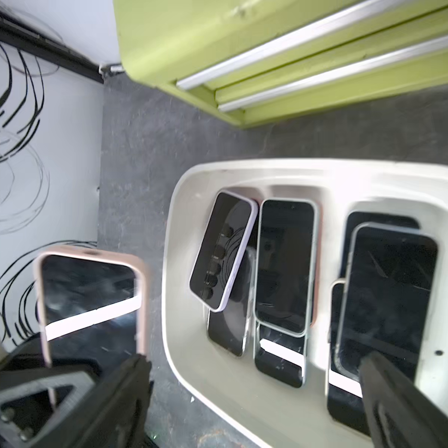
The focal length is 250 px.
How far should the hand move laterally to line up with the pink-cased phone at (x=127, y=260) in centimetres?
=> 9.8 centimeters left.
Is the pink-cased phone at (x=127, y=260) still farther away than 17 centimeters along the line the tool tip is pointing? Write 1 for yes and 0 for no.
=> 0
